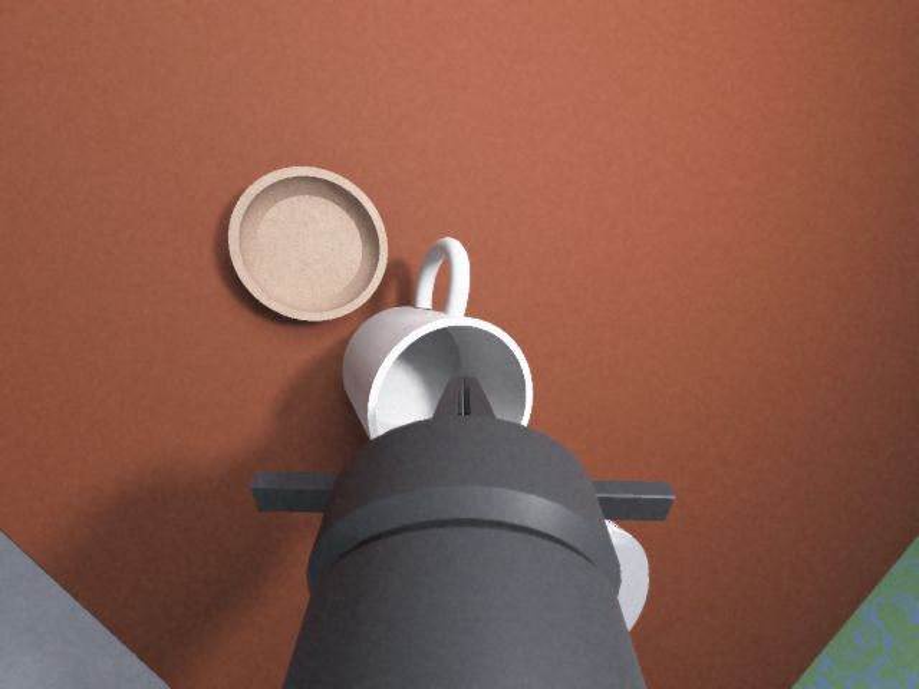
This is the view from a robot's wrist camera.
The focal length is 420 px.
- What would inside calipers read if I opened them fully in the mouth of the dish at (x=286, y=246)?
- 7.1 cm.
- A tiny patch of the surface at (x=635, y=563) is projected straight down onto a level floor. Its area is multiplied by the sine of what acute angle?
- 89 deg.
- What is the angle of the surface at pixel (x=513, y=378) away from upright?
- 1 deg.
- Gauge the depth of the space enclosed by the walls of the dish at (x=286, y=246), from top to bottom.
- 1.4 cm.
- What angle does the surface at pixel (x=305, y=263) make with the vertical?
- 90 deg.
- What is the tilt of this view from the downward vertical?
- 25 deg.
